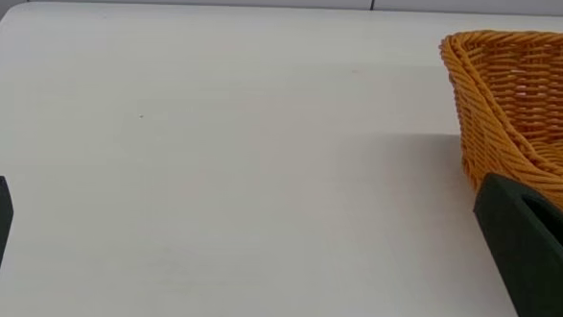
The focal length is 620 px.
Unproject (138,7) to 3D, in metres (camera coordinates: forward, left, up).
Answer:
(0.705, 0.164, 0.170)

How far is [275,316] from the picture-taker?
35.9 cm

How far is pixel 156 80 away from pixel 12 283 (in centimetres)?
26.8

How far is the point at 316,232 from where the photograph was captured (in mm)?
424

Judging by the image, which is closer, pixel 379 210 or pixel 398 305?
pixel 398 305

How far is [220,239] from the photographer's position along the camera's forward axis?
1.337 ft

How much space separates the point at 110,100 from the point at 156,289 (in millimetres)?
228

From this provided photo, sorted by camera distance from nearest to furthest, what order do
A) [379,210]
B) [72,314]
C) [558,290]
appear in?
[558,290] → [72,314] → [379,210]

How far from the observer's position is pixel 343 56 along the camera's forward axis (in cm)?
64.8

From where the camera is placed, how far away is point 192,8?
71.3 centimetres

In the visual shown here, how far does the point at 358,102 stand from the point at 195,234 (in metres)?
0.230

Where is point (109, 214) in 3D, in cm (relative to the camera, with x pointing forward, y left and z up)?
(41.5, 11.9, -3.9)

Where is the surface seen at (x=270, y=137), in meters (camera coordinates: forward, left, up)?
(0.513, 0.011, 0.016)

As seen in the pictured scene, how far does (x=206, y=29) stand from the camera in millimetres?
672

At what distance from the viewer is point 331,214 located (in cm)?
44.1

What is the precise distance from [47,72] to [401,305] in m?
0.387

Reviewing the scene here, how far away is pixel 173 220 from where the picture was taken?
0.419 metres

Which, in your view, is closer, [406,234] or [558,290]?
[558,290]

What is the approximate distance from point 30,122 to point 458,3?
1.647 feet

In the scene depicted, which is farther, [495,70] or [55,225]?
[495,70]

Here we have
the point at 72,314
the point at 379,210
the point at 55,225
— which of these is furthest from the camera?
the point at 379,210

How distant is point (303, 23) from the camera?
27.81 inches

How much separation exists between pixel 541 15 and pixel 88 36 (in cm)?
51.6
